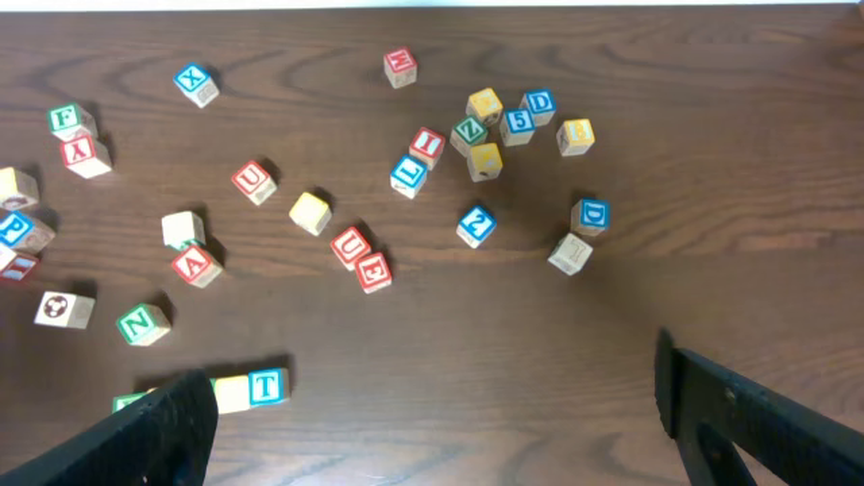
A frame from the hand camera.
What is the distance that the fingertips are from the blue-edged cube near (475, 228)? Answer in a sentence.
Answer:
The separation between the fingertips and the blue-edged cube near (475, 228) measures 371 mm.
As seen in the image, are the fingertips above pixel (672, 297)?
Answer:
No.
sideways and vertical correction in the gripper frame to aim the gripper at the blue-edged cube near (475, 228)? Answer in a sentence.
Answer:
To center the blue-edged cube near (475, 228) on the tool axis, the gripper moves 48 mm to the right and 108 mm down.
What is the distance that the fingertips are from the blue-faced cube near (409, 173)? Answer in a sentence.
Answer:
The separation between the fingertips and the blue-faced cube near (409, 173) measures 392 mm.
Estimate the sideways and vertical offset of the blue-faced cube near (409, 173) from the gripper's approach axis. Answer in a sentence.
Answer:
The in-plane displacement from the gripper axis to the blue-faced cube near (409, 173) amounts to 22 mm to the left and 59 mm down.
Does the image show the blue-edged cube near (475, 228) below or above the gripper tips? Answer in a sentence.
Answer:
The blue-edged cube near (475, 228) appears above the gripper tips in the image.
